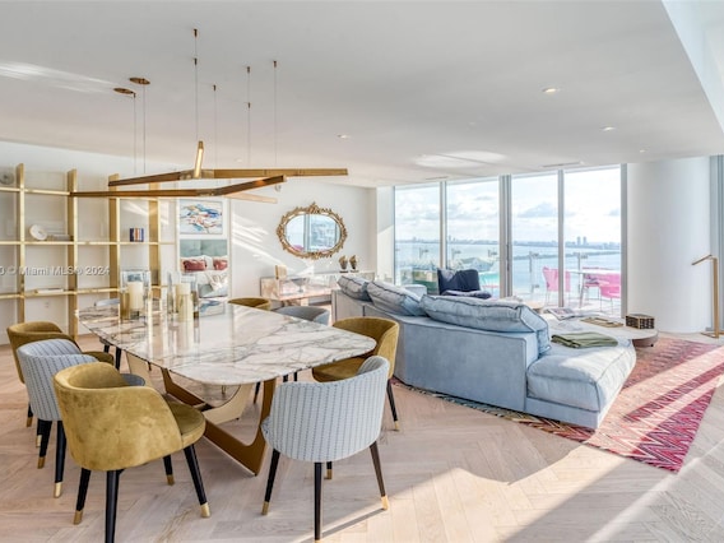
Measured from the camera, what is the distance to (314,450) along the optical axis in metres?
1.99

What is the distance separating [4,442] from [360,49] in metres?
3.38

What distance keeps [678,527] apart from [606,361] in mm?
1394

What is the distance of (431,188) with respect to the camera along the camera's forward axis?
31.5ft

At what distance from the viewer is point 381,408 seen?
2.14 meters

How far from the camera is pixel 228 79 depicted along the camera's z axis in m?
3.16

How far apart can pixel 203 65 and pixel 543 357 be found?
3089 mm

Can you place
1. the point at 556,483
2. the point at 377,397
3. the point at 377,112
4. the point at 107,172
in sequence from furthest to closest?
the point at 107,172
the point at 377,112
the point at 556,483
the point at 377,397

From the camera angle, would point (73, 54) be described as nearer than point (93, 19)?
No

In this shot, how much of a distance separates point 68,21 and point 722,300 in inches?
307

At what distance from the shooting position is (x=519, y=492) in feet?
7.99

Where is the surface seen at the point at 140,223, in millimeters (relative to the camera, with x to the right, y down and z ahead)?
(-3162, -683, 6553)

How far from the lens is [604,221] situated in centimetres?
750

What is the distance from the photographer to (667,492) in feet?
7.91

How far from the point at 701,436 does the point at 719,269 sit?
4.44 m

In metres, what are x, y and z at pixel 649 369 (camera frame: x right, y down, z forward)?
(2.80, 0.95, 4.56)

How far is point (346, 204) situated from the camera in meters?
9.64

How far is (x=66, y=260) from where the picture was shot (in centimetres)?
596

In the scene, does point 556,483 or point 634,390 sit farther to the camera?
point 634,390

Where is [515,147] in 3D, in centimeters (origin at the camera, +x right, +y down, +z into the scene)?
(175, -142, 531)

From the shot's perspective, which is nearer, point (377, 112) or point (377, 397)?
point (377, 397)

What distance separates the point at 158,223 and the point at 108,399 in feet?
16.8

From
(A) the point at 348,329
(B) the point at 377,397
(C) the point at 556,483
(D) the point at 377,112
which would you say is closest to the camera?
(B) the point at 377,397
